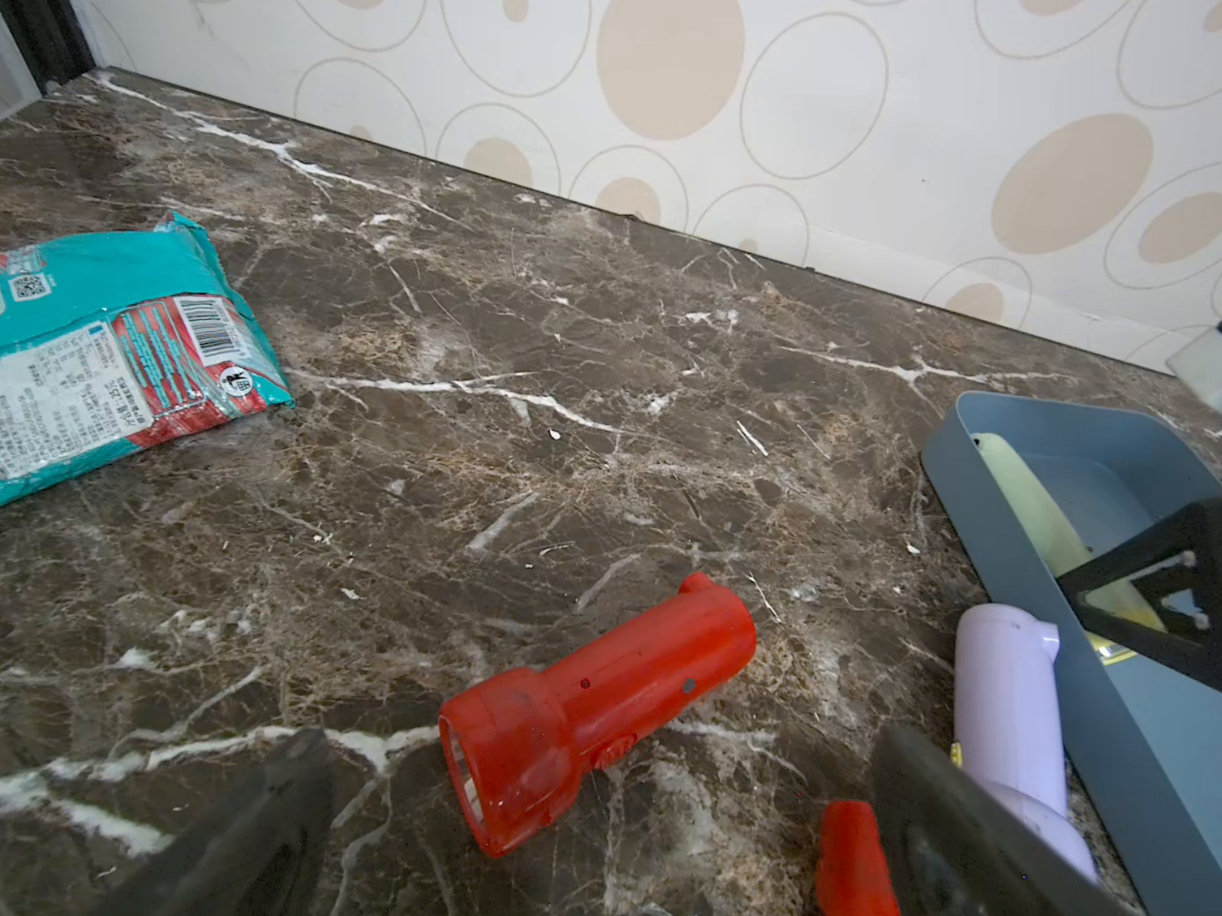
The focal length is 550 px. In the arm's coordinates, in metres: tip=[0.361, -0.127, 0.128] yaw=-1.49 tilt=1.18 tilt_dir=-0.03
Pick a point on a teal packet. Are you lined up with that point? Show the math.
Teal packet: pixel (16, 365)
Going straight down, the gripper lands at: (526, 832)
Gap right in the image: about -0.212 m
Gap up in the image: about 0.139 m
Image right, in the arm's axes = (cos(yaw), sin(yaw)) = (cos(-1.49), sin(-1.49)) = (0.081, -0.997)
Image up, in the arm's axes = (-sin(yaw), cos(yaw)) = (0.997, 0.081)
Move = gap right * image right + gap up * image up = -0.212 * (0.081, -0.997) + 0.139 * (0.997, 0.081) = (0.121, 0.223) m
New position = tip + move = (0.361, -0.127) + (0.121, 0.223) = (0.482, 0.096) m
Distance to move = sqrt(0.121^2 + 0.223^2) = 0.254 m
Lined up (within 0.02 m)? 0.254 >= 0.02, so no
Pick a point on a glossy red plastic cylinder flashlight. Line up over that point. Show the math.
Glossy red plastic cylinder flashlight: pixel (535, 727)
Going straight down, the gripper lands at: (526, 832)
Gap right in the image: about -0.001 m
Gap up in the image: about 0.024 m
Image right, in the arm's axes = (cos(yaw), sin(yaw)) = (cos(-1.49), sin(-1.49)) = (0.081, -0.997)
Image up, in the arm's axes = (-sin(yaw), cos(yaw)) = (0.997, 0.081)
Move = gap right * image right + gap up * image up = -0.001 * (0.081, -0.997) + 0.024 * (0.997, 0.081) = (0.024, 0.003) m
New position = tip + move = (0.361, -0.127) + (0.024, 0.003) = (0.385, -0.124) m
Distance to move = sqrt(0.024^2 + 0.003^2) = 0.024 m
Already lined up (within 0.02 m)? 0.024 >= 0.02, so no
